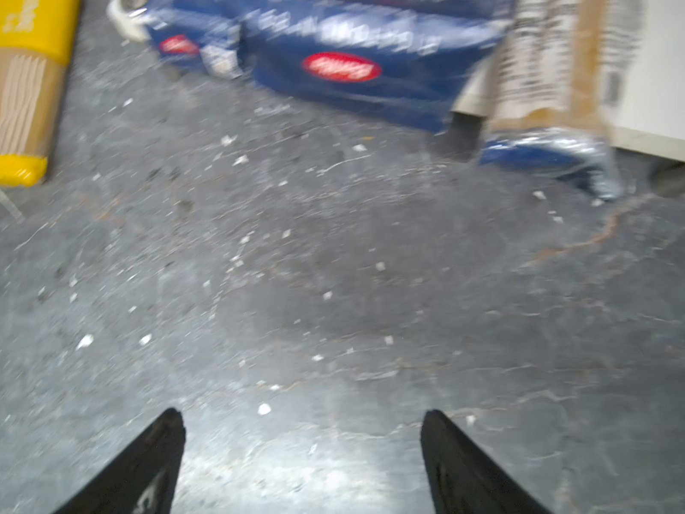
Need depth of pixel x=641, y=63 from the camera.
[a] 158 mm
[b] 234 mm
b

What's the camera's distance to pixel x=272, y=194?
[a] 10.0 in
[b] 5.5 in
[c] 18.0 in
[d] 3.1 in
a

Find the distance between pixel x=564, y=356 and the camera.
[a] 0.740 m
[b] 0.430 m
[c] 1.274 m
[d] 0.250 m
d

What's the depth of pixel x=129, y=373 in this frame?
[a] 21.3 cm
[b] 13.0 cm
a

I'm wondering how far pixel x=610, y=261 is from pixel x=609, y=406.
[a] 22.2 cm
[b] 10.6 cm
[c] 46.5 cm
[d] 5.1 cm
b

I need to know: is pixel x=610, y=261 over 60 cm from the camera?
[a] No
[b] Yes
a

